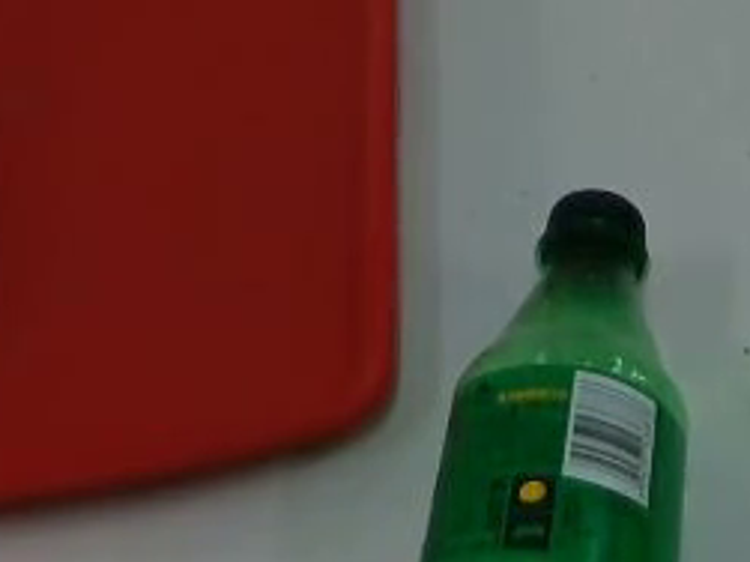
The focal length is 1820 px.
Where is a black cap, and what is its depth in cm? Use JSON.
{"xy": [596, 222], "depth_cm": 50.8}
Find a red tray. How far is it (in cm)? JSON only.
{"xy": [31, 7], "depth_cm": 64.4}
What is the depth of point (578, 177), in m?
0.581
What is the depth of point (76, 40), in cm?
63.2
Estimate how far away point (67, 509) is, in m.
0.503
